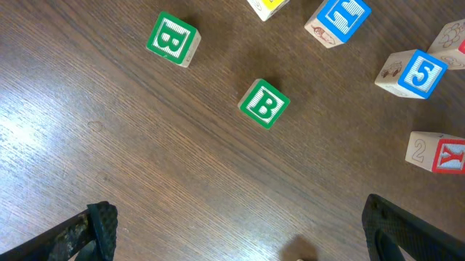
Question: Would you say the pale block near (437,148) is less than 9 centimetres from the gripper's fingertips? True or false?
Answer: False

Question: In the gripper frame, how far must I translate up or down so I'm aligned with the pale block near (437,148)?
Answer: Down by 2.8 centimetres

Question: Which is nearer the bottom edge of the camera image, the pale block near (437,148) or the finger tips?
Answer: The finger tips

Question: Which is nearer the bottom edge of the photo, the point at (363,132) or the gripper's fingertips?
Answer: The gripper's fingertips

